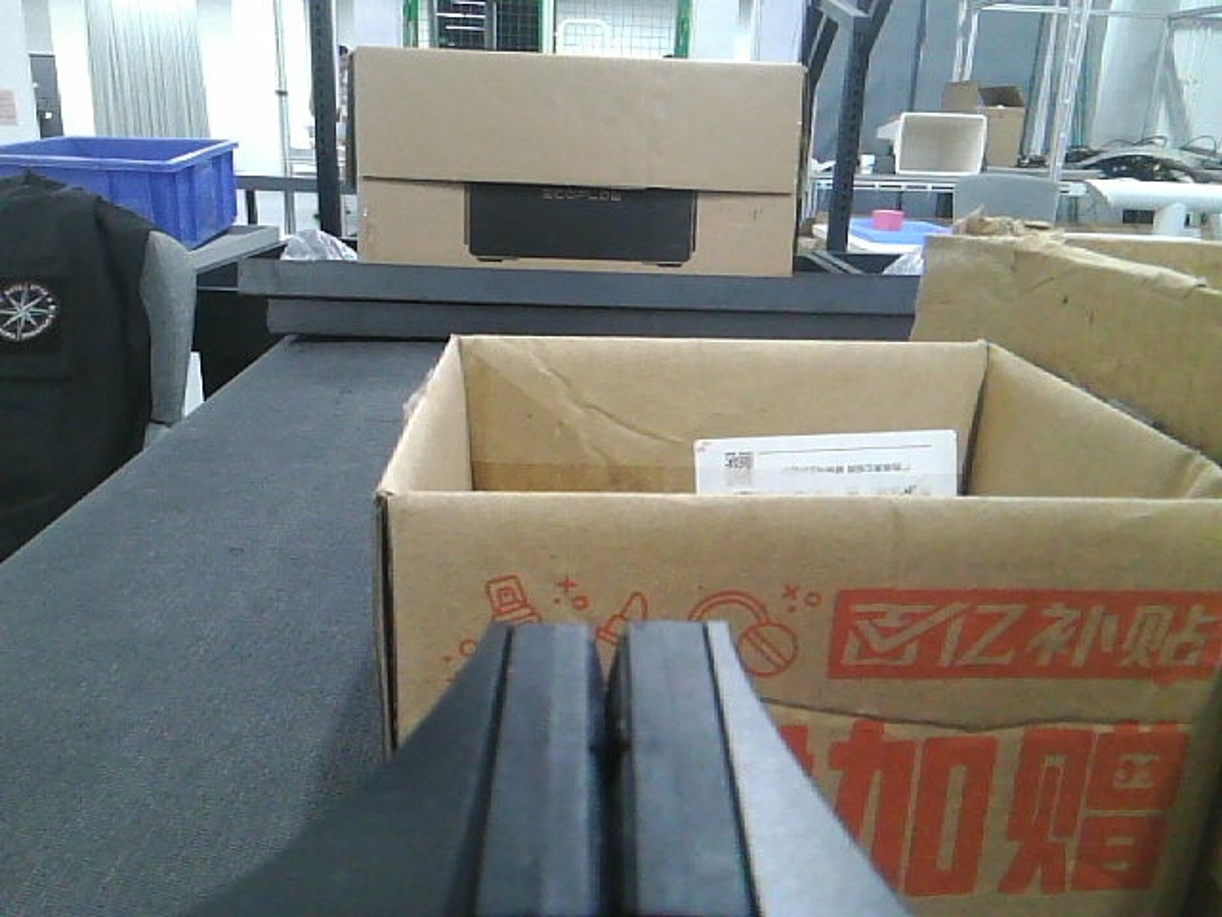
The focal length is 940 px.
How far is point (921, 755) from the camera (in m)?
0.232
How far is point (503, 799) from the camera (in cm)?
7.3
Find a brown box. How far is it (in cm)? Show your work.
Pixel: (592, 142)
Edges: (358, 154), (795, 169)
Apparent span = sqrt((795 - 358)^2 + (169 - 154)^2) = 437 px
Physical span: about 47.5 cm
Distance = focal length * physical span / apparent span = 940 * 47.5 / 437 = 102.2 cm
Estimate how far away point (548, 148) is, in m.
1.018
